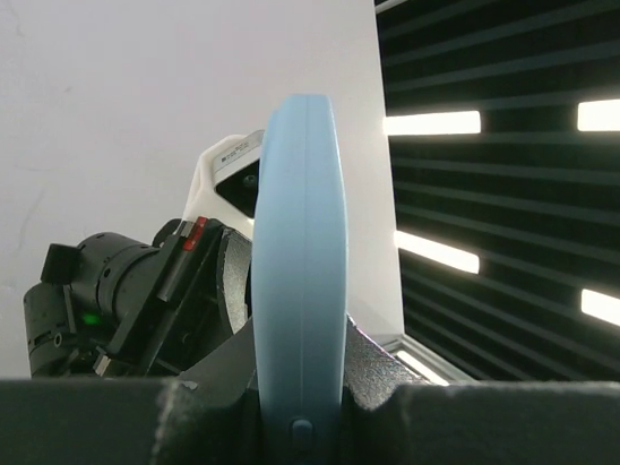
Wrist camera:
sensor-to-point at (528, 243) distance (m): 1.86
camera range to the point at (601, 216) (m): 1.55
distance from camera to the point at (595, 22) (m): 1.34
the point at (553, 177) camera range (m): 1.66
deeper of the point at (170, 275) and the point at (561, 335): point at (561, 335)
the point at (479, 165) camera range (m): 1.97
